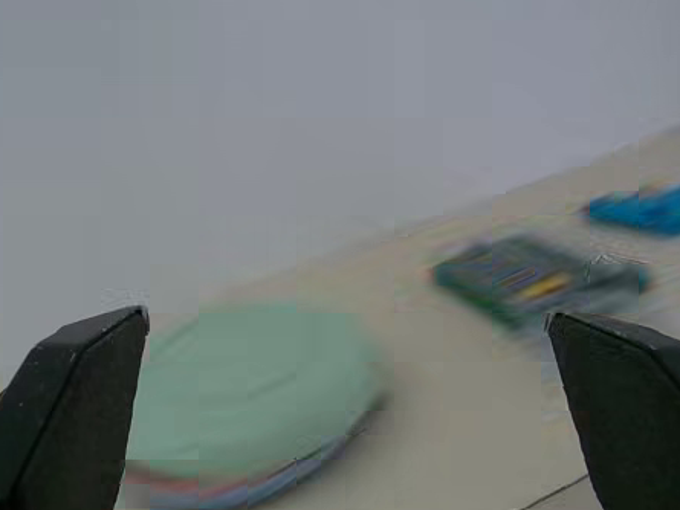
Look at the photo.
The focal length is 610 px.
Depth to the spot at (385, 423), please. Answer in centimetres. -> From the look of it, the spot at (385, 423) is 37cm from the camera.
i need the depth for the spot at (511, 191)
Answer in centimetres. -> The distance from the camera to the spot at (511, 191) is 74cm.
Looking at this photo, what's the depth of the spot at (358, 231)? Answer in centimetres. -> The range from the camera to the spot at (358, 231) is 68cm.
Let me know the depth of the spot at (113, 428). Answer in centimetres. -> The distance between the lens and the spot at (113, 428) is 8cm.
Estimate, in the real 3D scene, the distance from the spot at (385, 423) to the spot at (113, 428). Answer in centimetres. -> distance from the spot at (385, 423) to the spot at (113, 428) is roughly 31cm
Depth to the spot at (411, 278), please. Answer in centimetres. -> The spot at (411, 278) appears at a camera distance of 56cm.
